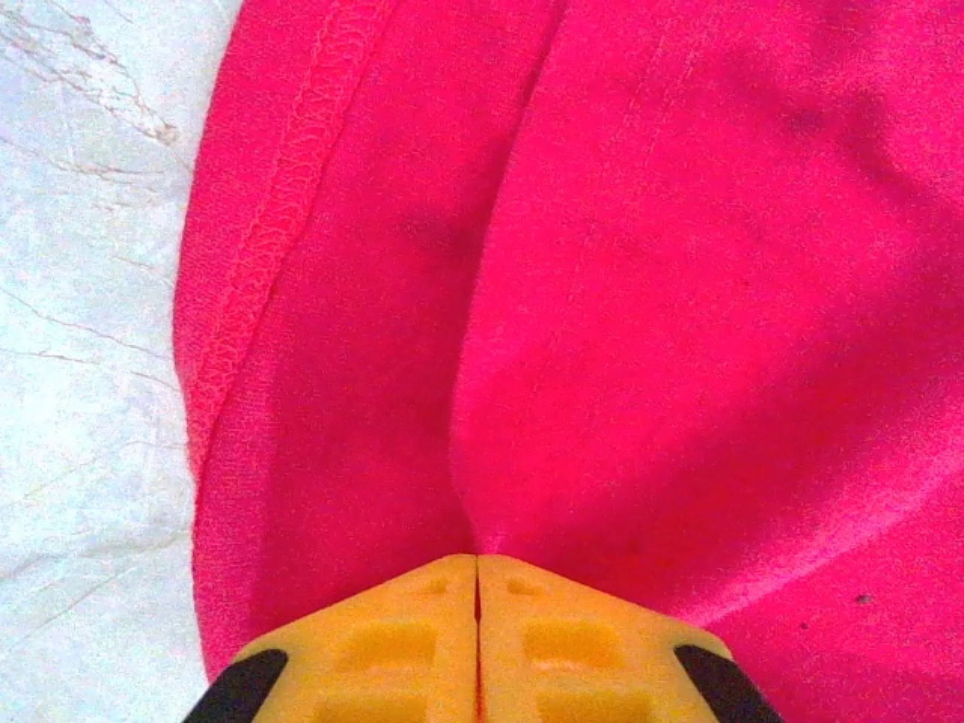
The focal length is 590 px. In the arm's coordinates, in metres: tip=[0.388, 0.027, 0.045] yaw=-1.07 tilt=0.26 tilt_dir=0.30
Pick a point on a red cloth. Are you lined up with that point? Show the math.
Red cloth: at (580, 289)
Where the gripper would land: (474, 552)
Gap right in the image ~ 0.019 m
Gap up in the image ~ 0.045 m
Image right, in the arm's axes = (cos(yaw), sin(yaw)) = (cos(-1.07), sin(-1.07)) = (0.480, -0.877)
Image up, in the arm's axes = (-sin(yaw), cos(yaw)) = (0.877, 0.480)
Move = gap right * image right + gap up * image up = 0.019 * (0.480, -0.877) + 0.045 * (0.877, 0.480) = (0.049, 0.005) m
New position = tip + move = (0.388, 0.027) + (0.049, 0.005) = (0.437, 0.032) m
Length of the move = sqrt(0.049**2 + 0.005**2) = 0.049 m
Lined up (within 0.02 m)? 0.049 >= 0.02, so no
